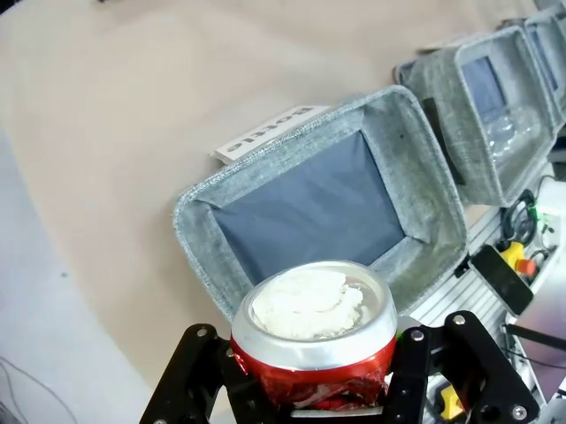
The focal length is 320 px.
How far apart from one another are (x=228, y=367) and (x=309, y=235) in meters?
0.28

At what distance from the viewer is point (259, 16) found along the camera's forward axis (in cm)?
34.1

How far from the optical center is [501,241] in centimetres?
66.5

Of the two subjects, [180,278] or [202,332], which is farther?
[180,278]

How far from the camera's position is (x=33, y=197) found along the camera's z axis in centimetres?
27.4

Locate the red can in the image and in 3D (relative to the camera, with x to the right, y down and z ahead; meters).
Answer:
(314, 349), at (0.009, 0.037, 0.085)

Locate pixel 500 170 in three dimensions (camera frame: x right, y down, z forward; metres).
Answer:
(0.324, -0.069, 0.400)

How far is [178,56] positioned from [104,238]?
0.22m

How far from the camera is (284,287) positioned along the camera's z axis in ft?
0.36

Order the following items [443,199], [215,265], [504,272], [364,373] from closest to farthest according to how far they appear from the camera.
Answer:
1. [364,373]
2. [215,265]
3. [443,199]
4. [504,272]

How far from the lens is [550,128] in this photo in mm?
428

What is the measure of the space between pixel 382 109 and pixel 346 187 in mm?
104

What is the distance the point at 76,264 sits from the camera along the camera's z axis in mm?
293

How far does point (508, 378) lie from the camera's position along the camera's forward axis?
0.07 meters

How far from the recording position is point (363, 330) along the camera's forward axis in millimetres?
87

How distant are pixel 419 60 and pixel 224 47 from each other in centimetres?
25.1

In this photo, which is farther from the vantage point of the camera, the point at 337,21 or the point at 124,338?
the point at 337,21

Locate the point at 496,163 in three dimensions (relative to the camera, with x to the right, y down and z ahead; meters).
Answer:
(0.315, -0.078, 0.397)
